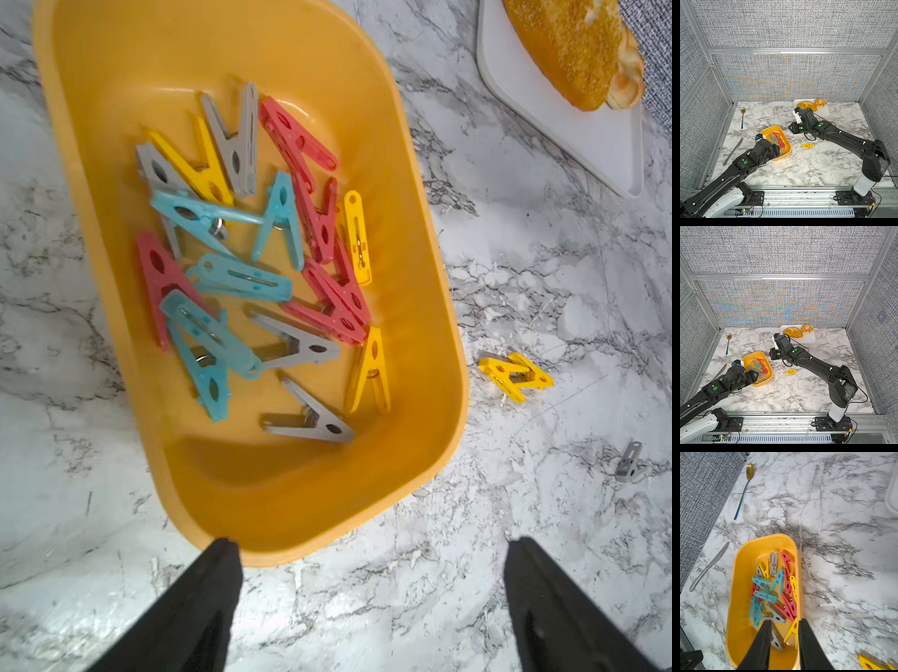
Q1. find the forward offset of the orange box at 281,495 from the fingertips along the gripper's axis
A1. Around 84mm forward.

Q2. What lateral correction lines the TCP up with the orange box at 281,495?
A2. Estimate: 44mm to the left.

